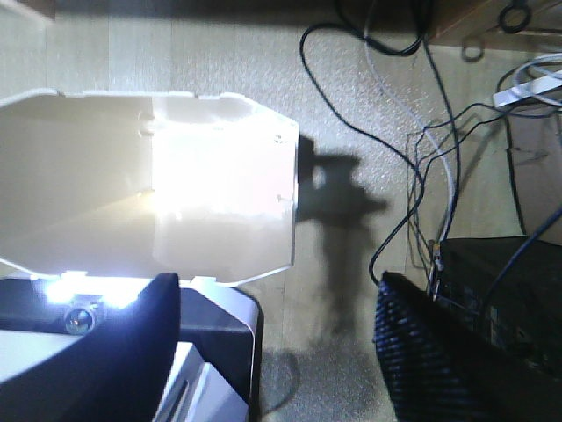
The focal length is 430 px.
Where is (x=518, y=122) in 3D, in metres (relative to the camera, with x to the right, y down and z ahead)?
(0.465, -0.147, 0.868)

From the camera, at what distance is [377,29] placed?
0.873 meters

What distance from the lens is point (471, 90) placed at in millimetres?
897

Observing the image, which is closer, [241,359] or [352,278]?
[241,359]

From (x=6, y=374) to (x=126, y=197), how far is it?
30.7cm

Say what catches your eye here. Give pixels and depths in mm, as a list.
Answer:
- trash bin (176, 185): 850 mm

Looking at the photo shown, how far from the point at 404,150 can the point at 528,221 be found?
0.928 ft

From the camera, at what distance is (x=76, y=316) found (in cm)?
67.5

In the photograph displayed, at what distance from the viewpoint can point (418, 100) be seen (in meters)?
0.901

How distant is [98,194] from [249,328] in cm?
36.0

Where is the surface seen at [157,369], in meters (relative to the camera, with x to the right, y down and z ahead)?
(-0.027, 0.038, 0.096)

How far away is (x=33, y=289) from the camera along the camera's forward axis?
80.0 centimetres

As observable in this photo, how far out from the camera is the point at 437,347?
0.268ft

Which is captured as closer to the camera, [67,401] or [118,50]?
[67,401]

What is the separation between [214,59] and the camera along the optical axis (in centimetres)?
87.5

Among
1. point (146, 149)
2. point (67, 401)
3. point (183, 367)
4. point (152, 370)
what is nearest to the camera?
point (67, 401)

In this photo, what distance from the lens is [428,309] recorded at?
9.6 centimetres

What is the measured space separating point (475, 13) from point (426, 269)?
19.76 inches
